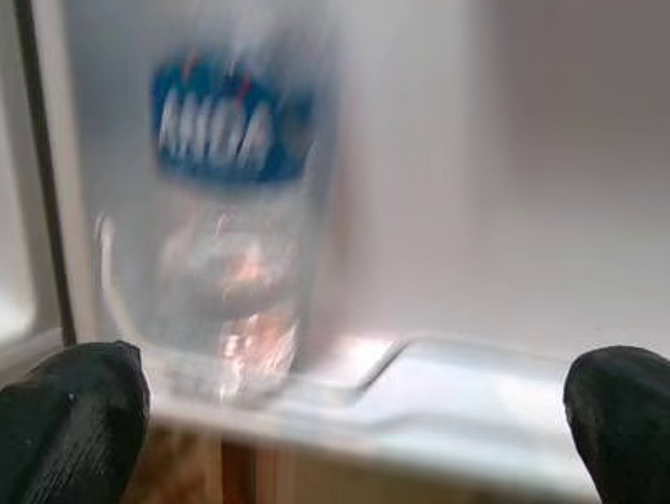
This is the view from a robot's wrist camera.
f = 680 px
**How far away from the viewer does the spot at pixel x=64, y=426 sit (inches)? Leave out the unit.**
2.7

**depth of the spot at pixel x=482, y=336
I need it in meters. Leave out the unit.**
0.311

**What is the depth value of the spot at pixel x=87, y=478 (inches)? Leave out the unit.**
2.9

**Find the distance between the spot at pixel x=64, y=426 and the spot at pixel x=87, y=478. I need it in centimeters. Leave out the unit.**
0.9

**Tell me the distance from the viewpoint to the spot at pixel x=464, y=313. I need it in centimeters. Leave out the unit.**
30.8

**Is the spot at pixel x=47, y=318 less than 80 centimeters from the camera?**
yes

